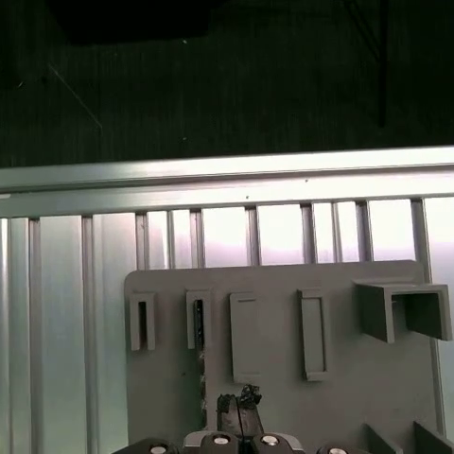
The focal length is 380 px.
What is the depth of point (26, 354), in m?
0.262
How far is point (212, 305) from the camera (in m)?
0.256
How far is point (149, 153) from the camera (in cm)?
104.9
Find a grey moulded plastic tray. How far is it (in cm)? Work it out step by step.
Pixel: (332, 340)
Edges: (128, 364), (431, 357)
Size in pixels = √((431 − 128)² + (364 − 357)²) = 303 px
Real size ≈ 20.9 cm
Distance from the camera = focal length × real size ÷ size in pixels = 380 × 20.9 ÷ 303 = 26.2 cm
